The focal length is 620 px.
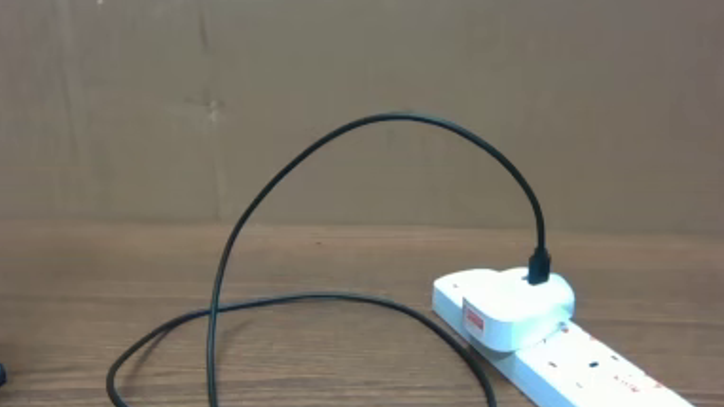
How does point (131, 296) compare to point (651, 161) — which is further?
point (651, 161)

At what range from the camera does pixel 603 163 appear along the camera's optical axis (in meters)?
0.608

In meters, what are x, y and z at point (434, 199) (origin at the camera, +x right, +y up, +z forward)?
(0.073, 0.003, 0.630)

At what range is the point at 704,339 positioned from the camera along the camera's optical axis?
450 mm

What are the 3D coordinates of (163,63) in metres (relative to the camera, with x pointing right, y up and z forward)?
(-0.192, 0.135, 0.594)

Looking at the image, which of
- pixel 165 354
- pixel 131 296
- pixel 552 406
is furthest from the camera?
pixel 131 296

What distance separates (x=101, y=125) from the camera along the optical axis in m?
0.617

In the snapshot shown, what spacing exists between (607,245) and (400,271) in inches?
8.23

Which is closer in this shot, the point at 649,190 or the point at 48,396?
the point at 48,396

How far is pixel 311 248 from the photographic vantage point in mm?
587

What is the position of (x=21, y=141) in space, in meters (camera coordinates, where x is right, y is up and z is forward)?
(-0.355, 0.065, 0.627)

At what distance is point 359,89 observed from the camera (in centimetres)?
59.5

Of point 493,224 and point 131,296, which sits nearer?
point 131,296

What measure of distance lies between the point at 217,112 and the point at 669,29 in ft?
1.377

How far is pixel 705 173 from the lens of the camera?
60.7cm

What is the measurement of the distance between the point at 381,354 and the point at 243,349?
3.89 inches

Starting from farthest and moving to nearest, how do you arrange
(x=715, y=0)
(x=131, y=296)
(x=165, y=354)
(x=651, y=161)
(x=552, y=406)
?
(x=651, y=161) > (x=715, y=0) > (x=131, y=296) > (x=165, y=354) > (x=552, y=406)

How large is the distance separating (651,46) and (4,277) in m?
0.613

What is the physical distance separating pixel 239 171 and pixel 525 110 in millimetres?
286

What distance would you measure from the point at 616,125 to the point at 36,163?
0.584m

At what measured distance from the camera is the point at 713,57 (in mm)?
571

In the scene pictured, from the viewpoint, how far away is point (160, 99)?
23.85 inches

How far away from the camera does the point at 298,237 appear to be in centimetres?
61.0
